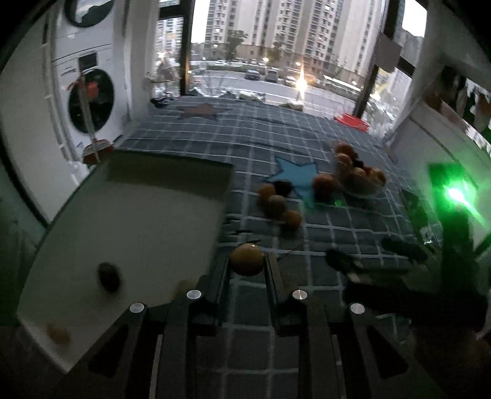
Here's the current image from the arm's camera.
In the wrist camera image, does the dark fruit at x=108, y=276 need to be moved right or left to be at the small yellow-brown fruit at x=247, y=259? Right.
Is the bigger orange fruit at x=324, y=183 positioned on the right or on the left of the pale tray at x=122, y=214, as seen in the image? Right.
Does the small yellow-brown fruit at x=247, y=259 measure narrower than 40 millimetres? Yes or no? Yes.
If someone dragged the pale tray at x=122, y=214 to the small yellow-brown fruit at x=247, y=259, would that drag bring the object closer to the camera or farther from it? Closer.
